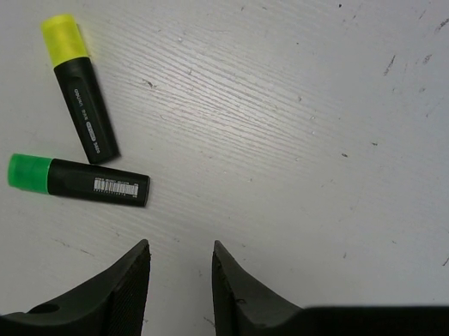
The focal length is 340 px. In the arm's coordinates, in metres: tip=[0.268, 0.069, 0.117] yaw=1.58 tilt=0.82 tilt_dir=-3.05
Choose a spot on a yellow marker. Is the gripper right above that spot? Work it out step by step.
Yellow marker: at (78, 86)
Where the gripper would land: (198, 222)
Error right in the picture ~ -0.085 m
Error up in the picture ~ 0.098 m
Picture right, in the arm's axes = (cos(yaw), sin(yaw)) = (cos(1.58), sin(1.58)) = (-0.009, 1.000)
Picture up, in the arm's axes = (-sin(yaw), cos(yaw)) = (-1.000, -0.009)
Move = error right * picture right + error up * picture up = -0.085 * (-0.009, 1.000) + 0.098 * (-1.000, -0.009) = (-0.097, -0.086) m
Goal = tip + move = (0.268, 0.069) + (-0.097, -0.086) = (0.171, -0.017) m
Distance to move = sqrt((-0.097)**2 + (-0.086)**2) = 0.130 m
Lined up (within 0.02 m)? 0.130 >= 0.02, so no
